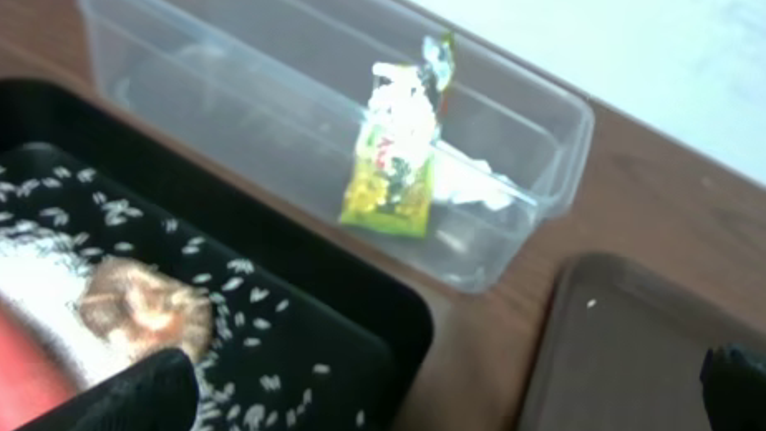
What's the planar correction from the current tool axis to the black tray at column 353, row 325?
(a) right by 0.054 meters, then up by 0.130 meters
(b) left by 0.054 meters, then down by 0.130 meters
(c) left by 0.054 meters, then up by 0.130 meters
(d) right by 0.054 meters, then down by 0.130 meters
(b) left by 0.054 meters, then down by 0.130 meters
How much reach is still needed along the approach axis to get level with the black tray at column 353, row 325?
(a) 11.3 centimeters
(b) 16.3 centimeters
(b) 16.3 centimeters
